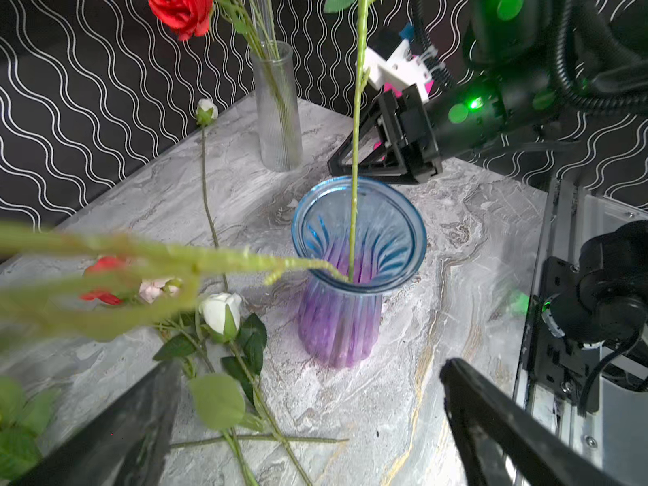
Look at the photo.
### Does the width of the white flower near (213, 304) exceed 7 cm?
no

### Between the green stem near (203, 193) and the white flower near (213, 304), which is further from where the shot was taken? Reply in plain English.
Between the white flower near (213, 304) and the green stem near (203, 193), the greater distance from the camera belongs to the green stem.

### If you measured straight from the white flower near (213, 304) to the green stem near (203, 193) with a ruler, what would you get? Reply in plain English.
A string stretched from the white flower near (213, 304) to the green stem near (203, 193) would measure 0.244 m.

